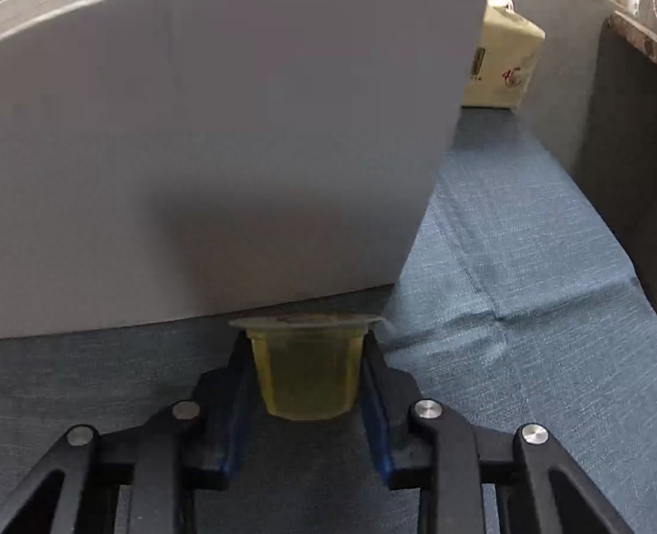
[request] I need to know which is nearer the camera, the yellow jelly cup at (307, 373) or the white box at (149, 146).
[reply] Of the yellow jelly cup at (307, 373) and the white box at (149, 146), the camera is closer to the white box.
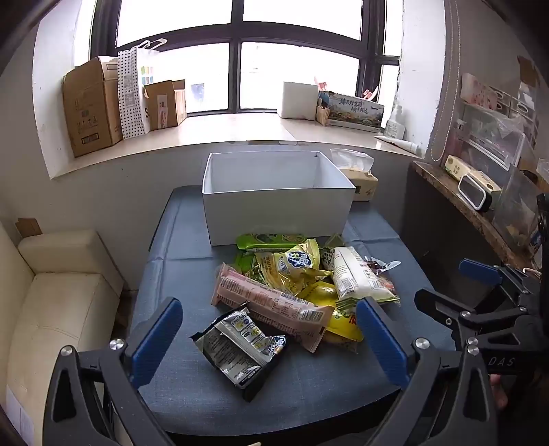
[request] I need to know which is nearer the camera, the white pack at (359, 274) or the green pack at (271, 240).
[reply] Of the white pack at (359, 274) and the green pack at (271, 240), the camera is closer to the white pack.
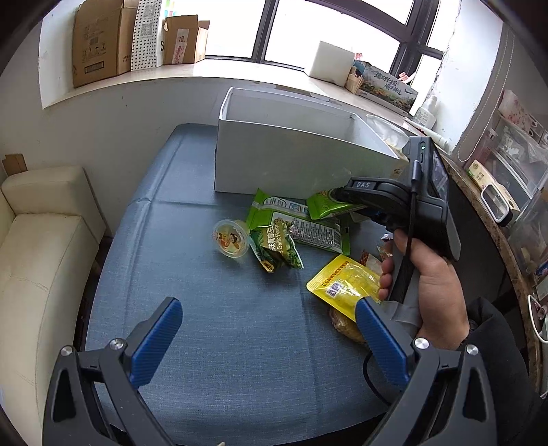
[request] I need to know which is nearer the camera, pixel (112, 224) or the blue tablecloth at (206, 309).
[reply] Of pixel (112, 224) and the blue tablecloth at (206, 309), the camera is closer to the blue tablecloth at (206, 309).
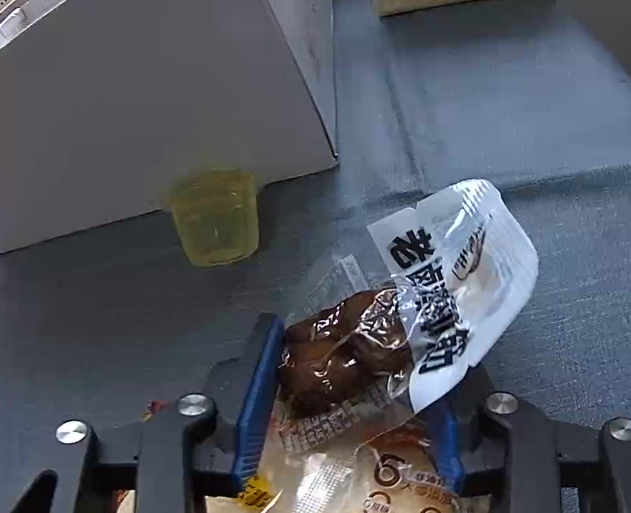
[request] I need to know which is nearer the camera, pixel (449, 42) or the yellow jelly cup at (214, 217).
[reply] Of pixel (449, 42) and the yellow jelly cup at (214, 217), the camera is closer to the yellow jelly cup at (214, 217).
